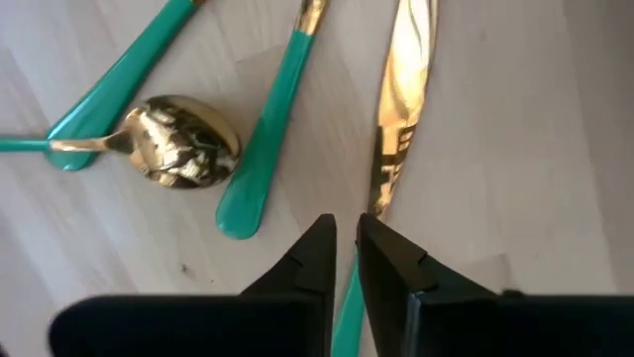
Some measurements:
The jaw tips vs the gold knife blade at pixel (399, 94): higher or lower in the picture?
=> Lower.
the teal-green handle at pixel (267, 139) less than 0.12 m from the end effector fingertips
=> Yes.
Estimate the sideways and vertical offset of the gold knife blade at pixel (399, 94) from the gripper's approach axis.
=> Right by 0.028 m / up by 0.039 m.
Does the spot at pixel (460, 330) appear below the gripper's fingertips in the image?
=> Yes.
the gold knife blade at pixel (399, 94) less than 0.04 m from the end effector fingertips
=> No.
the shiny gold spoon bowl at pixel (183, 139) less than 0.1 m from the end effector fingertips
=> Yes.
